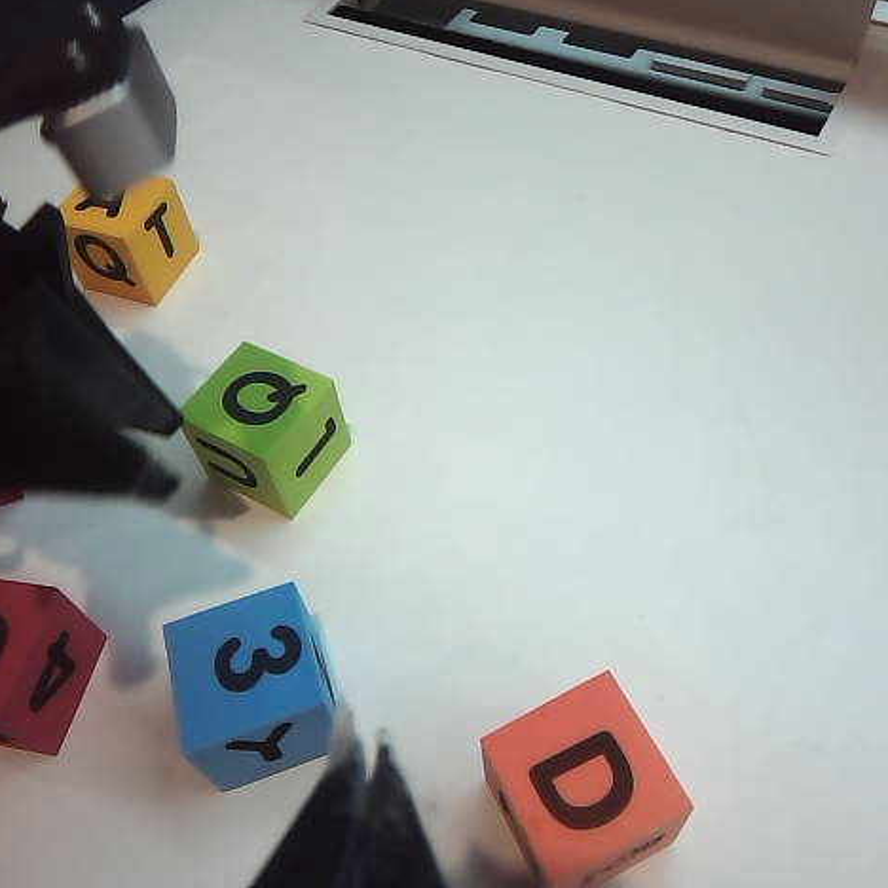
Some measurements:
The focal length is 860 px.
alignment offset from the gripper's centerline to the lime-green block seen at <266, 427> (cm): left: 7 / down: 11
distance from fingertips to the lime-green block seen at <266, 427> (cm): 29
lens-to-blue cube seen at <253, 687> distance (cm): 30
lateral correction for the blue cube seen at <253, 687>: left
